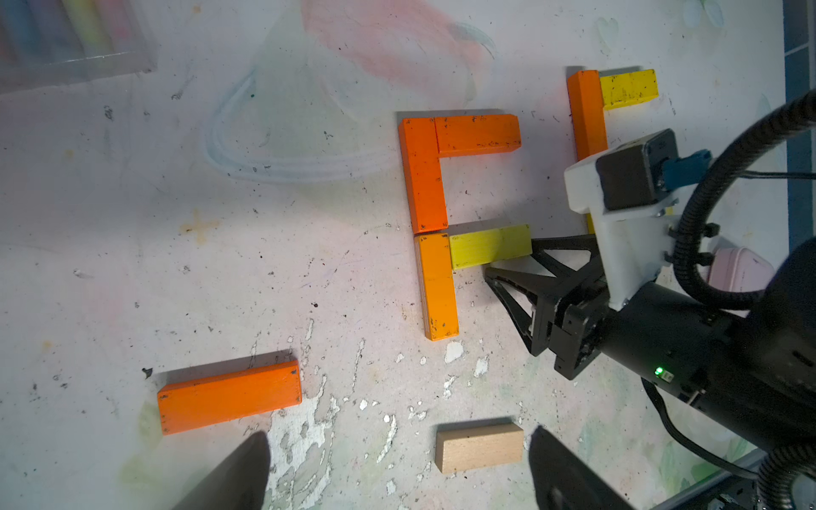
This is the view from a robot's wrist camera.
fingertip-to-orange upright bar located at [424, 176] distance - 195 millimetres
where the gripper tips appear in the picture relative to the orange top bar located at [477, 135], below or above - Below
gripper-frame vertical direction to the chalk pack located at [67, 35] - Up
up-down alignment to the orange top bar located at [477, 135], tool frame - Up by 75 millimetres
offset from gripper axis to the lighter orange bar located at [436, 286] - Right by 33 millimetres / down by 35 millimetres
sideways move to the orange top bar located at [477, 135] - Right by 70 millimetres
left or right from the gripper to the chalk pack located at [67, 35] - Left
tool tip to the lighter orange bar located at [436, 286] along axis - 155 millimetres
